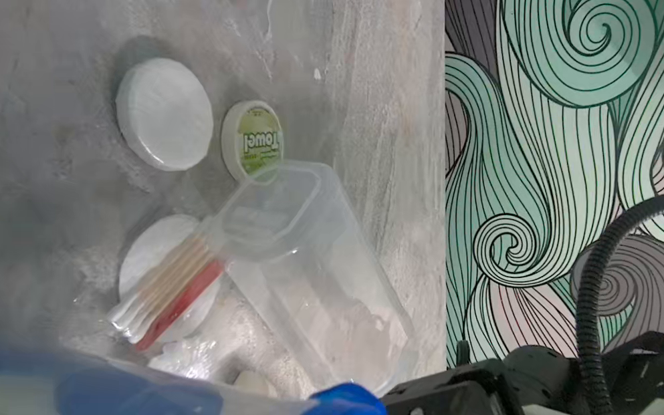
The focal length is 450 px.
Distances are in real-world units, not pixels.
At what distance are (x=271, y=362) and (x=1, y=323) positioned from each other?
165mm

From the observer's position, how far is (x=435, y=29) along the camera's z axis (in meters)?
0.546

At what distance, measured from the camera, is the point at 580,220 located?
2.045ft

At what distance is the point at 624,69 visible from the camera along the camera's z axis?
0.558m

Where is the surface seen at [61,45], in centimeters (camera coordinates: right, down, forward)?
(-10.0, -5.6, 18.9)

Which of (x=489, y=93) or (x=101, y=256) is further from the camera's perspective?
(x=489, y=93)

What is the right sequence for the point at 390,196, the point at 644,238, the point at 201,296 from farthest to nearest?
1. the point at 644,238
2. the point at 390,196
3. the point at 201,296

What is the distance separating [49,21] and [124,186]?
0.063 meters

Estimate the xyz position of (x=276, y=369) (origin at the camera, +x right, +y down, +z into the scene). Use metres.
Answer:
(-0.037, 0.106, 0.310)

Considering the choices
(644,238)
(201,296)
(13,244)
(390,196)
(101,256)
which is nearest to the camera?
(13,244)

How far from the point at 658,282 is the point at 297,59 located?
594mm

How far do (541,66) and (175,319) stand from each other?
573 millimetres

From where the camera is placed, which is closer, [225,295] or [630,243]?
[225,295]

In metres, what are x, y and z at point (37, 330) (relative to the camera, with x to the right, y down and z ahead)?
(-0.110, 0.045, 0.183)

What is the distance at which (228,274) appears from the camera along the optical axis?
26.7 cm

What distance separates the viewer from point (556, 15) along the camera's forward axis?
1.920 ft

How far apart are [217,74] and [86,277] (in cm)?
11.8

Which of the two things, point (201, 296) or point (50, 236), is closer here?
point (50, 236)

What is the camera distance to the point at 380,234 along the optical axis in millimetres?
446

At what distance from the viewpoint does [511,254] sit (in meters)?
0.684

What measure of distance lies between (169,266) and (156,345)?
0.036m

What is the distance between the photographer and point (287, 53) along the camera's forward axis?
1.008ft

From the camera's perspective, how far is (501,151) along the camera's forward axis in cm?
65.7
